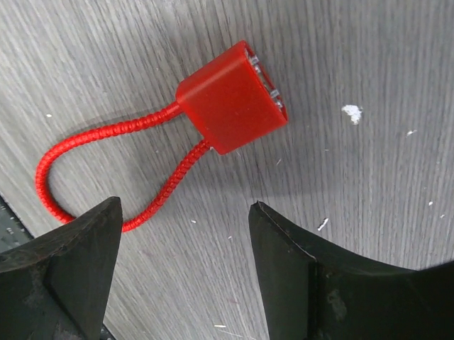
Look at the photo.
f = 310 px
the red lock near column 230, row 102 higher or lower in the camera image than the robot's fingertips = higher
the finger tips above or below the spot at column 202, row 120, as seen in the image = below
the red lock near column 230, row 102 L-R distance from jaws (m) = right 0.017
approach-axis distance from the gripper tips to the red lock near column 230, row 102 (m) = 0.008
